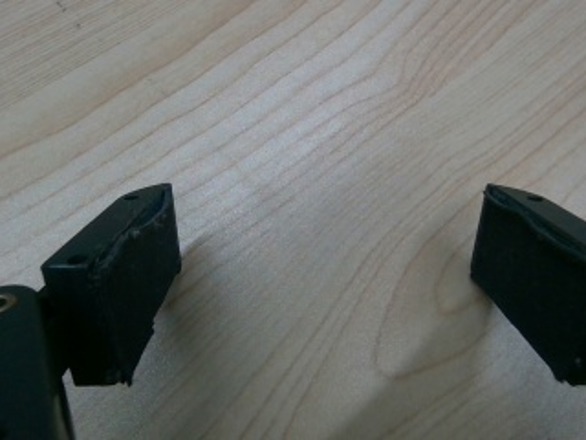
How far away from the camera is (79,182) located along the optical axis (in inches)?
4.45

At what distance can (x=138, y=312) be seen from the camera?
0.233 feet

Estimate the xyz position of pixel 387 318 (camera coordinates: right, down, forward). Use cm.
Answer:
(2.3, 2.4, 9.6)

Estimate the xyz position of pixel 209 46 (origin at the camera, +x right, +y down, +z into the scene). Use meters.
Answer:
(-0.028, -0.058, 0.134)

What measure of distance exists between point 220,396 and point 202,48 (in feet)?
0.355

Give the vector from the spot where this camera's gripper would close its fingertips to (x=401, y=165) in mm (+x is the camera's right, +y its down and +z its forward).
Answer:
(20, -18, 3)

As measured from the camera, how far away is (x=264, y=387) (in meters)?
0.090

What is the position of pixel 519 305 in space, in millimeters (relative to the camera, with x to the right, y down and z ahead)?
(44, 16, 75)

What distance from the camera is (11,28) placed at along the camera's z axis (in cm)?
13.9

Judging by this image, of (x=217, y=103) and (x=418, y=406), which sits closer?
(x=418, y=406)

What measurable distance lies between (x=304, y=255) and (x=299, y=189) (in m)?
0.019

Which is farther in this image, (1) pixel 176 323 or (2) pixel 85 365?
(1) pixel 176 323

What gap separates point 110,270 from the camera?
2.47 inches

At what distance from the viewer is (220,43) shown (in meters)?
0.135

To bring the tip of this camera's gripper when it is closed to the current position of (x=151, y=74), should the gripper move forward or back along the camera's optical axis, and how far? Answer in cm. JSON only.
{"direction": "forward", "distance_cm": 1.8}

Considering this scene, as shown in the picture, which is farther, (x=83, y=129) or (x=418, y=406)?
(x=83, y=129)

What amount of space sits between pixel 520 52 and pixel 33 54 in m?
0.164

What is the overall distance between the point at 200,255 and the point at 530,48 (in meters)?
0.128

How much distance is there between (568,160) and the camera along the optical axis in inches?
4.51

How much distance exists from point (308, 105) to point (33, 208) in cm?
8.4

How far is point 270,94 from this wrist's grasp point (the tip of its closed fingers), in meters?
0.048

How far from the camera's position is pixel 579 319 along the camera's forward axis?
0.061 m

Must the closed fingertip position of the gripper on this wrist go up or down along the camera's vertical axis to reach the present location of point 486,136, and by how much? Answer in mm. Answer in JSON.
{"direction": "up", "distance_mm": 27}

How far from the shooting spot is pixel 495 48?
0.133 meters

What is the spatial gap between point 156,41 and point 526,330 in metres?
0.137

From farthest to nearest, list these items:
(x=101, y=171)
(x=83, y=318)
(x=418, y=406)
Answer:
(x=101, y=171)
(x=418, y=406)
(x=83, y=318)

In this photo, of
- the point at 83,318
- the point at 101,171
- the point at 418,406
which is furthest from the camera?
the point at 101,171
